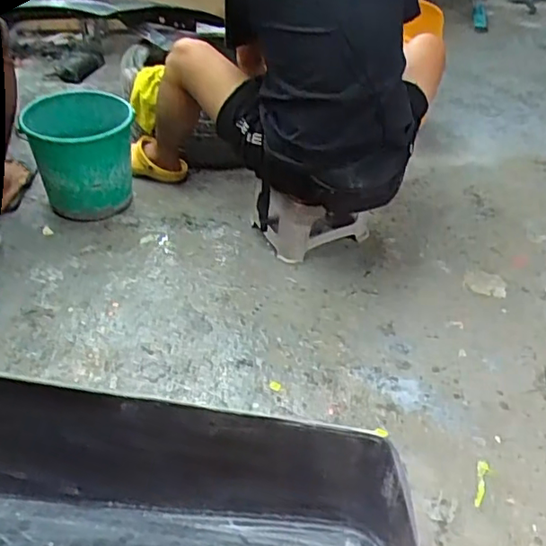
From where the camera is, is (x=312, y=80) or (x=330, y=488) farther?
(x=312, y=80)

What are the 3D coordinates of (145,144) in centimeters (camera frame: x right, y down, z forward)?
(-38.1, -38.4, 172.1)

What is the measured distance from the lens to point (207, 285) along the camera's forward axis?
1.433 meters

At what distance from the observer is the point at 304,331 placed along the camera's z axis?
1.341 m

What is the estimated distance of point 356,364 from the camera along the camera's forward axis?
50.13 inches

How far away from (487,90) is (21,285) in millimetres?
1900

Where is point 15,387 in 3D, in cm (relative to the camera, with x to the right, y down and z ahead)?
(-8.2, 3.6, 18.4)

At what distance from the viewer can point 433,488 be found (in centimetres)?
106.4

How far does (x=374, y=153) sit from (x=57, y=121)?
0.878m

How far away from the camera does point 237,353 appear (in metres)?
1.288

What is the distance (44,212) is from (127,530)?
1539mm

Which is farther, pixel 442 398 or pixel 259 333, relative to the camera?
pixel 259 333

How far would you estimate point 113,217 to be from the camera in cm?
160.2

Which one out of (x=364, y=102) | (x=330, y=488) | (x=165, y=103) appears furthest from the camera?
(x=165, y=103)

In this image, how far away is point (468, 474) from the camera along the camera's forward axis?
1094 mm

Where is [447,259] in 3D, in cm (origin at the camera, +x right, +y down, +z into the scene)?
(46.6, -3.7, 154.2)

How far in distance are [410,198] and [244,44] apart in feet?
2.196

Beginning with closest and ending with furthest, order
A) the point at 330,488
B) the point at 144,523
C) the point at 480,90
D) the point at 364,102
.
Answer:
the point at 144,523, the point at 330,488, the point at 364,102, the point at 480,90

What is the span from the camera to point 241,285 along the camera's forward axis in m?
1.441

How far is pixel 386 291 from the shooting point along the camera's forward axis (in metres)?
1.423

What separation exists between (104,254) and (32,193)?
1.150 ft

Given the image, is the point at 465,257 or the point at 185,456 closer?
the point at 185,456

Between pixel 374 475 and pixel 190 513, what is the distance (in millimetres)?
110
